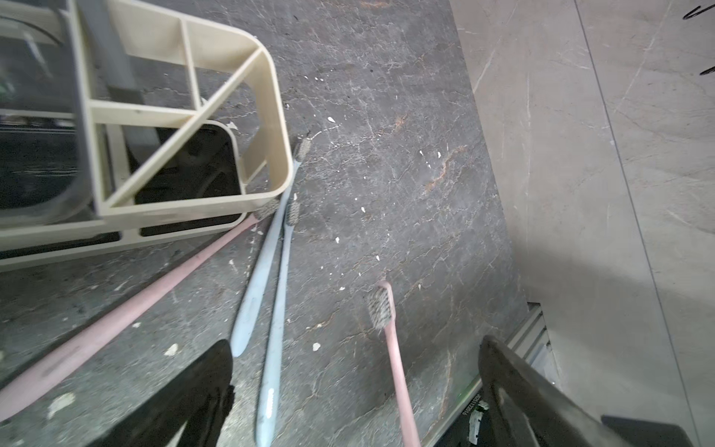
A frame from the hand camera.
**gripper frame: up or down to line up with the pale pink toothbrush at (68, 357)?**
Down

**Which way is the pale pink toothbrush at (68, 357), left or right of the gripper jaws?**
Left

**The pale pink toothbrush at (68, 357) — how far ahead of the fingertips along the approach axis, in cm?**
3.1 centimeters

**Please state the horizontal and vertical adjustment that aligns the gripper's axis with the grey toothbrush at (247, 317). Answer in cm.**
Left 8.8 centimeters, down 7.1 centimeters

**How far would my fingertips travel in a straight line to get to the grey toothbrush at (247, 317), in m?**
0.139 meters

